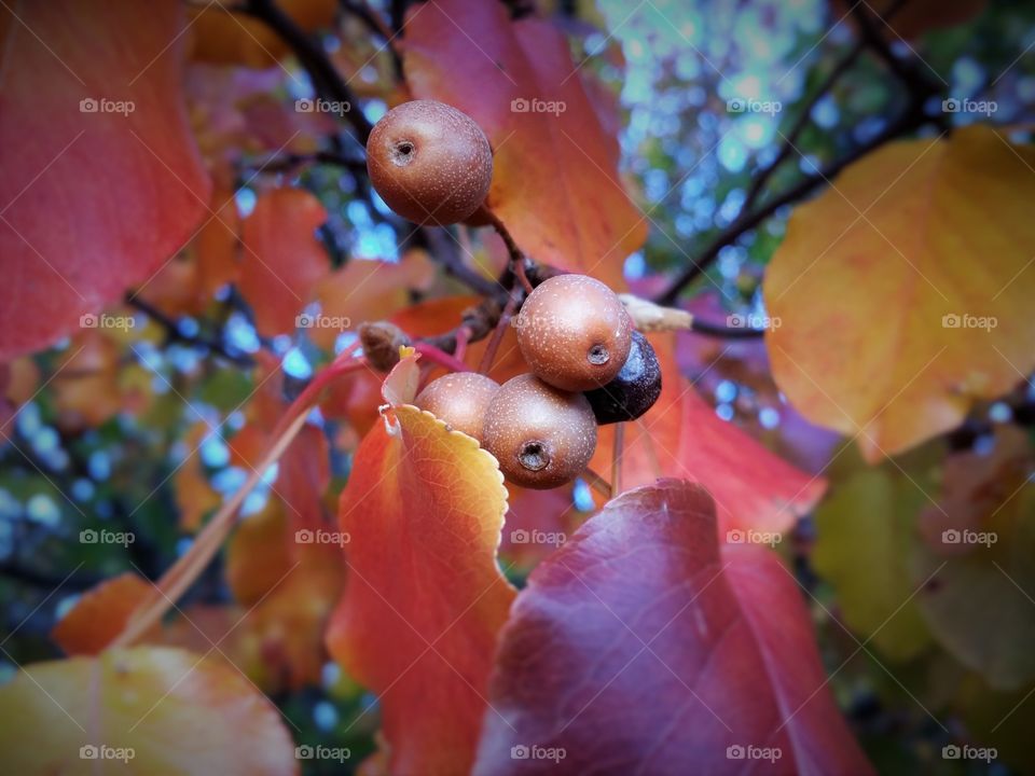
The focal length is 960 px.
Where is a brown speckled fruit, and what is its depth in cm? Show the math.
Position in the image: (429, 162)
Edges: (380, 121), (480, 204)
Apparent span = sqrt((480 - 380)**2 + (204 - 121)**2) = 130 px
Real span ~ 1.2 cm
Distance = focal length * real span / apparent span = 960 * 1.2 / 130 = 8.9 cm
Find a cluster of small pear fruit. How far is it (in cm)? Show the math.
Position in the image: (544, 327)
Edges: (402, 107), (590, 456)
Apparent span = sqrt((590 - 402)**2 + (456 - 107)**2) = 396 px
Real span ~ 3.6 cm
Distance = focal length * real span / apparent span = 960 * 3.6 / 396 = 8.7 cm
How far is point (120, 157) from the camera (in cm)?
11.2
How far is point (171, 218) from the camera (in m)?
0.113
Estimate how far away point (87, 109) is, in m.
0.112
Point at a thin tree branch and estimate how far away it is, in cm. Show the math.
Position in the image: (787, 198)
Edges: (653, 300), (921, 108)
Apparent span = sqrt((921 - 653)**2 + (300 - 108)**2) = 330 px
Real span ~ 5.4 cm
Distance = focal length * real span / apparent span = 960 * 5.4 / 330 = 15.7 cm
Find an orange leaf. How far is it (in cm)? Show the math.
Position in the image: (708, 458)
Edges: (605, 426), (803, 512)
Apparent span = sqrt((803 - 605)**2 + (512 - 426)**2) = 216 px
Real span ~ 2.7 cm
Distance = focal length * real span / apparent span = 960 * 2.7 / 216 = 12.0 cm
